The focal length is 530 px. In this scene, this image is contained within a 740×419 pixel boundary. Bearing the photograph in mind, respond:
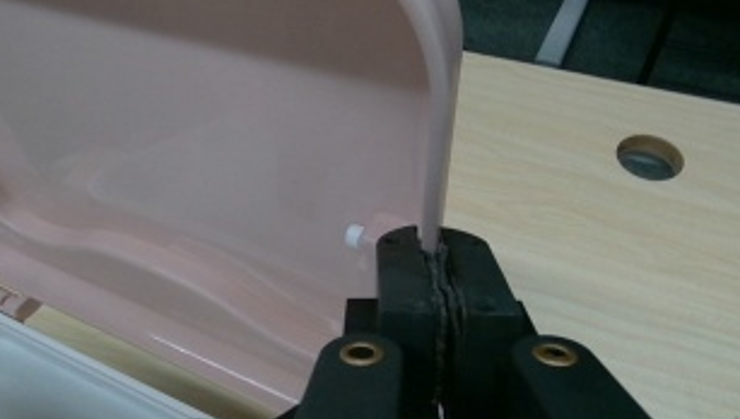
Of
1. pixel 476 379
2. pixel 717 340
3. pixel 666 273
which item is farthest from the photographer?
pixel 666 273

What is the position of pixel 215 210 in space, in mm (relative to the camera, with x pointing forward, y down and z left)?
(181, 1, 53)

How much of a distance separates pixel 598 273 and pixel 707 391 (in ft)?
0.304

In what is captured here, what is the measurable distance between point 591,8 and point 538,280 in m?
1.525

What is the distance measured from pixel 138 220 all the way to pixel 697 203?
14.57 inches

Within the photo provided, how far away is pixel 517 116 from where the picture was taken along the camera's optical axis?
0.447 meters

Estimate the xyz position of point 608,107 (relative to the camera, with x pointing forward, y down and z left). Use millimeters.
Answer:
(445, -87, -203)

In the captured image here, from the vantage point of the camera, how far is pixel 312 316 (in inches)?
7.12

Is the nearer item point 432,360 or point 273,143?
point 432,360

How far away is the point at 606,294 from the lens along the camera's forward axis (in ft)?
1.103

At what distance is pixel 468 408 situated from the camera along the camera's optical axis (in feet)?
0.254

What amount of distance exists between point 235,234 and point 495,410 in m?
0.126

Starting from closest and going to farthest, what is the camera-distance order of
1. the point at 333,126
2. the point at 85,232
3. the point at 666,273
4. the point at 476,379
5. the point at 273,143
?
the point at 476,379 < the point at 333,126 < the point at 273,143 < the point at 85,232 < the point at 666,273

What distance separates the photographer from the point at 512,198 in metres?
0.393

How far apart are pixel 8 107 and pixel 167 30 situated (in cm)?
9.3

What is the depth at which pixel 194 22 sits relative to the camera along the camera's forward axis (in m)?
0.141

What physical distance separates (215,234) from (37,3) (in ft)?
0.297

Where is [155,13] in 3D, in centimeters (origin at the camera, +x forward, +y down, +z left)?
(14.7, -5.3, 5.8)

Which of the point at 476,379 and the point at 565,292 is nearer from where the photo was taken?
the point at 476,379

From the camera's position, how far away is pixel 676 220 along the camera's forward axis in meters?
0.367

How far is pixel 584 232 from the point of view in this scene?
0.368 metres

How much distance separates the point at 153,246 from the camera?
0.660 ft

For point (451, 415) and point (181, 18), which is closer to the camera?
point (451, 415)
